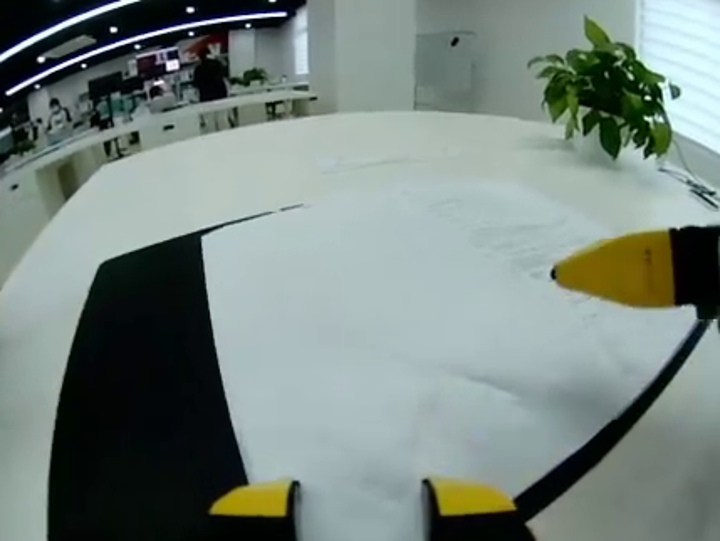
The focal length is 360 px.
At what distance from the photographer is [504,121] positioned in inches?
43.00

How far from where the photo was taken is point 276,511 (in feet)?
0.244

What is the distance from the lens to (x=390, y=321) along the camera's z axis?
0.189 m

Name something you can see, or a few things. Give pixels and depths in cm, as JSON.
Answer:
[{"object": "potted plant", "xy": [610, 84], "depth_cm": 58.7}]

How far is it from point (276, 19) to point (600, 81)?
22.974 feet

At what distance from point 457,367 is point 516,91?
3.077m

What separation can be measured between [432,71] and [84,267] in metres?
3.633

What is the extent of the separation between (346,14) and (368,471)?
293.2 cm

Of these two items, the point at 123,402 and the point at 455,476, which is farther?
the point at 123,402

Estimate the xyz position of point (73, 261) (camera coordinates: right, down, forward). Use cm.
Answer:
(-30.6, -2.2, 28.6)

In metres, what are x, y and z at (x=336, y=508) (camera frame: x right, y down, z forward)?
(-0.009, 0.084, 0.104)

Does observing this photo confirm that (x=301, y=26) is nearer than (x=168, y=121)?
No

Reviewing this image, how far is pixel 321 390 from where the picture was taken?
15.2 centimetres

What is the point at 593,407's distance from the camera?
0.130m

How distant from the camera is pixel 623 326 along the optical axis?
174 mm

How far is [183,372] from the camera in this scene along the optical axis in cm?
16.4

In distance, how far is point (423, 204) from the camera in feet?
1.069

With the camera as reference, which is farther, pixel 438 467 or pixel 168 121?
pixel 168 121
